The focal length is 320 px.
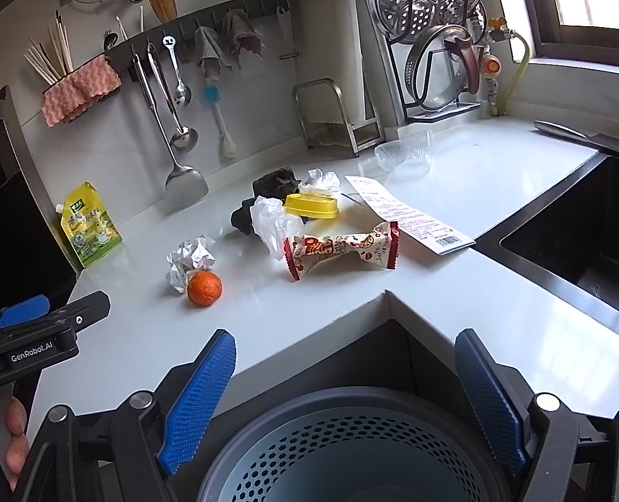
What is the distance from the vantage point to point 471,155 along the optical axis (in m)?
0.472

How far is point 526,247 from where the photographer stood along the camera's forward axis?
29.2 cm

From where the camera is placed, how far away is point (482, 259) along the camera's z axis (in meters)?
0.266

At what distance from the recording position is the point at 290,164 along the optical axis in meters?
0.713

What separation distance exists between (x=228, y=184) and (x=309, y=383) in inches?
22.75

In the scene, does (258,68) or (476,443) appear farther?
(258,68)

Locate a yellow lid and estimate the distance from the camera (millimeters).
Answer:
[312,205], 391 millimeters

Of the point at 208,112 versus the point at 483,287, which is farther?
the point at 208,112

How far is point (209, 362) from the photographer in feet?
0.320

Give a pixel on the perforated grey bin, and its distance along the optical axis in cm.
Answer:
[343, 487], 35.8 cm

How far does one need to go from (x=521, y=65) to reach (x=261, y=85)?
0.595 meters

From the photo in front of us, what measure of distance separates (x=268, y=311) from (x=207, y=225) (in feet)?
1.023

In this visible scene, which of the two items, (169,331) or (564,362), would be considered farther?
(169,331)

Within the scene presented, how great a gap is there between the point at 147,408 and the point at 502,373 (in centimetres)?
10.0

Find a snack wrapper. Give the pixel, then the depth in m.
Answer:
(343, 250), 0.307 m

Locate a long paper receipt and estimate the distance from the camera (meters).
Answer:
[408, 214], 0.349 meters

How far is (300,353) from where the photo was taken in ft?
0.879

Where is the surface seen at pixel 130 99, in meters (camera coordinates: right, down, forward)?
(-0.423, -0.345, 0.599)

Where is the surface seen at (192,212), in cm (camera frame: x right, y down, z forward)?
(-25.3, -8.3, 66.3)

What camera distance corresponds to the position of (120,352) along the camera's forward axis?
0.325 m

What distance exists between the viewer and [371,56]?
531 mm
